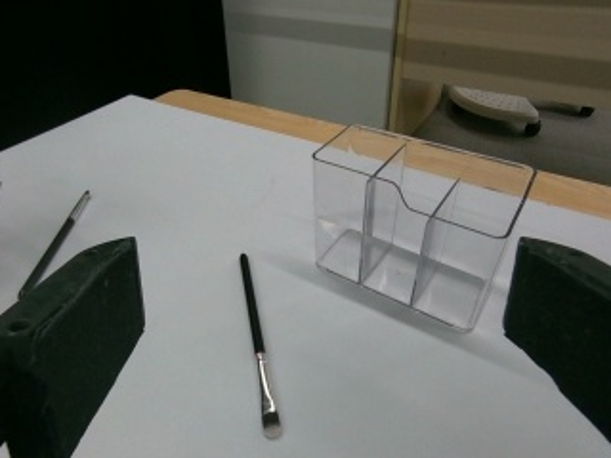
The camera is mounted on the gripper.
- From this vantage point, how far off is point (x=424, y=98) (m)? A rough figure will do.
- 1.82m
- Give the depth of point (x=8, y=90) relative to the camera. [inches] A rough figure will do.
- 47in
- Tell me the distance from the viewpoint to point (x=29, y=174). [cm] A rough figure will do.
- 47cm
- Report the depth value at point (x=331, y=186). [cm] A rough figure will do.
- 28cm
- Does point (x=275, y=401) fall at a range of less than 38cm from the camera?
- yes
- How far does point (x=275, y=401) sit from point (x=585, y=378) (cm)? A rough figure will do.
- 20cm
